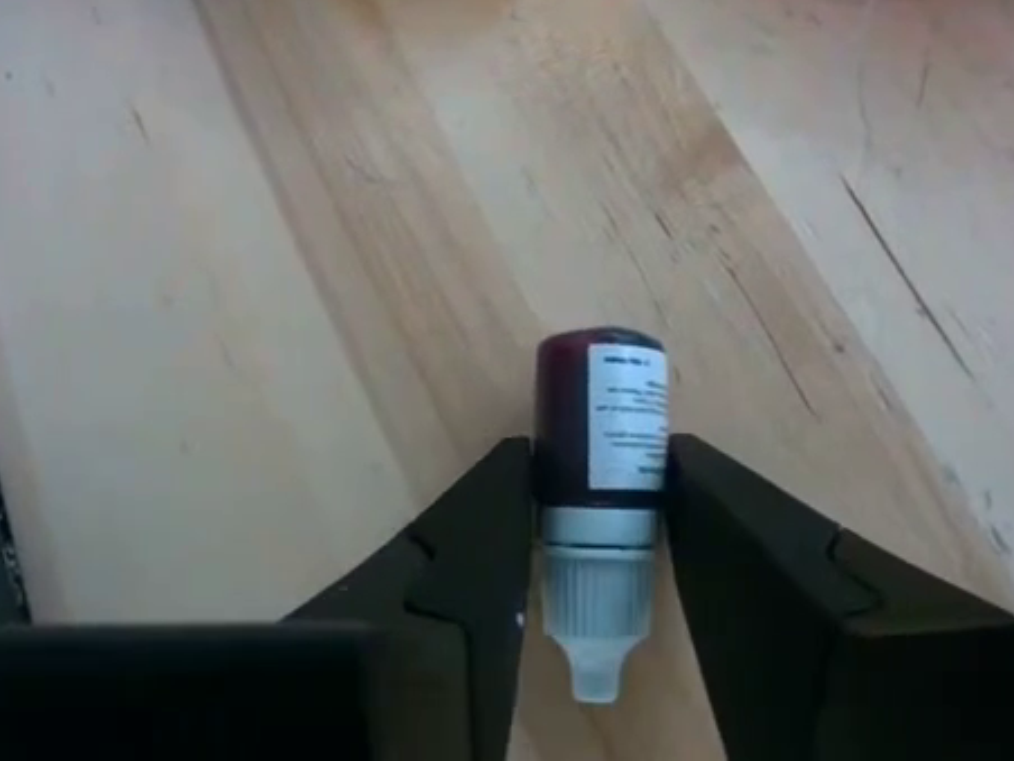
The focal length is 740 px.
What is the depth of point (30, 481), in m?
0.124
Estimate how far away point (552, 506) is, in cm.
9.8
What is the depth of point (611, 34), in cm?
12.8
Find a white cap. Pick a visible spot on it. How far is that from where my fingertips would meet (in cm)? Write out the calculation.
Where the fingertips would meet: pixel (615, 482), depth ≈ 10.9 cm
White cap: pixel (595, 578), depth ≈ 9.5 cm
Ahead = object depth - fingertip depth = 9.5 - 10.9 = -1.4 cm
Right of the fingertips ≈ -0.4 cm
Down from the fingertips ≈ 1.0 cm
Straight-line distance = sqrt(ahead^2 + right^2 + down^2) = sqrt((-1.4)^2 + (-0.4)^2 + 1.0^2) = 1.8 cm
